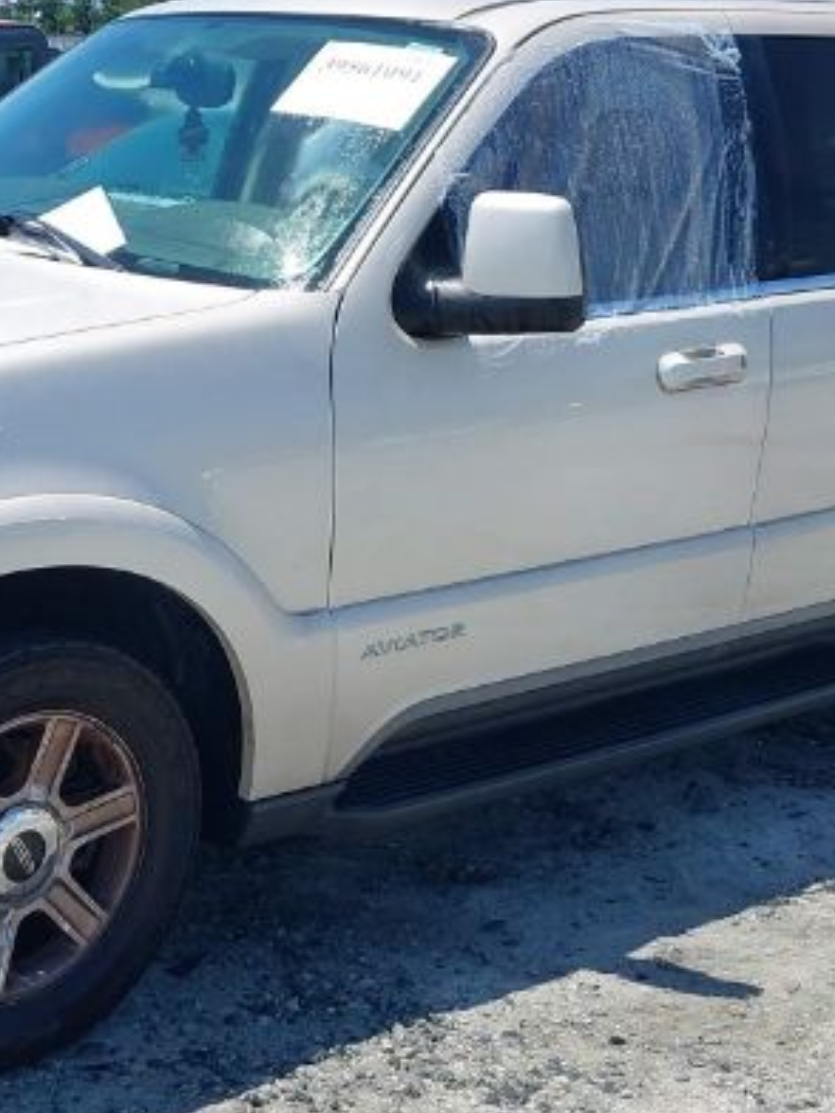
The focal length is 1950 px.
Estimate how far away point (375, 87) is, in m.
4.023
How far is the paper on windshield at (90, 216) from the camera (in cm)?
404.3
